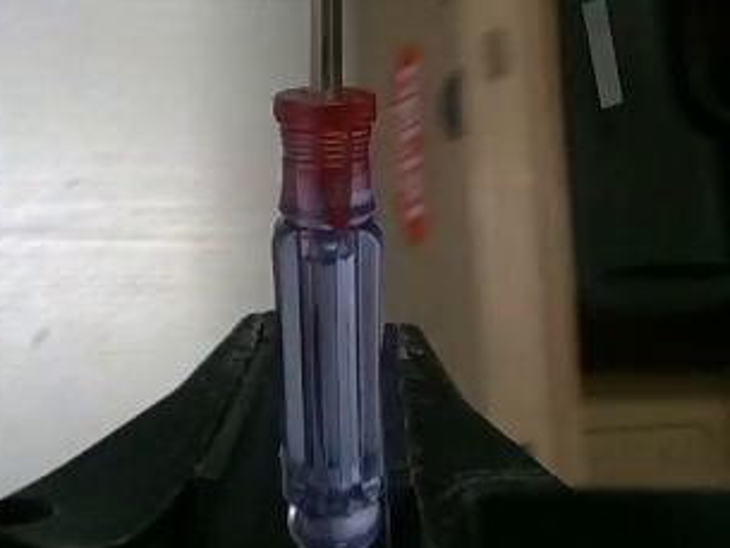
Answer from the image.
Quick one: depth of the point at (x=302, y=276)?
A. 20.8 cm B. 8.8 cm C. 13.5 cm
C
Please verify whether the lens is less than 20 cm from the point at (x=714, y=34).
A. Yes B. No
B
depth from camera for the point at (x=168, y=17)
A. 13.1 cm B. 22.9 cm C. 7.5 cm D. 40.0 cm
D
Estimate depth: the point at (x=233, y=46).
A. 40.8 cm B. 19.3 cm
A
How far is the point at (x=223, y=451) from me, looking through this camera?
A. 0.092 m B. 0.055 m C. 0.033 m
A
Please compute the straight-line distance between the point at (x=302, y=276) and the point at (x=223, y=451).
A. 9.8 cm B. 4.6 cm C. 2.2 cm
B
